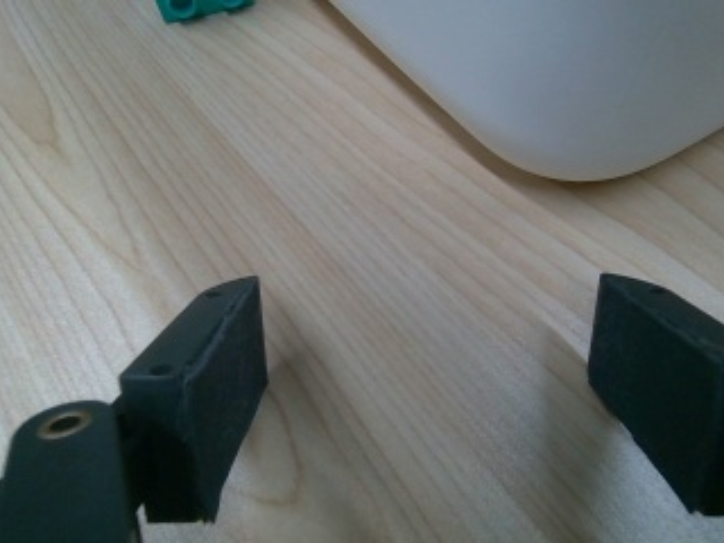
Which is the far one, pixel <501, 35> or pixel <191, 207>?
pixel <191, 207>
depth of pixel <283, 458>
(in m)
0.098 meters
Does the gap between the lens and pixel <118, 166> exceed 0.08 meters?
yes
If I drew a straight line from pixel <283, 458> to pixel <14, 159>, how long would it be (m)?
0.115 meters
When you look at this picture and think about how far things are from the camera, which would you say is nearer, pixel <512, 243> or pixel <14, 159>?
pixel <512, 243>
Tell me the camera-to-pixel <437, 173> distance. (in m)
0.133 meters
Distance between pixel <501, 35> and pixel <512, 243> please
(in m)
0.047 meters
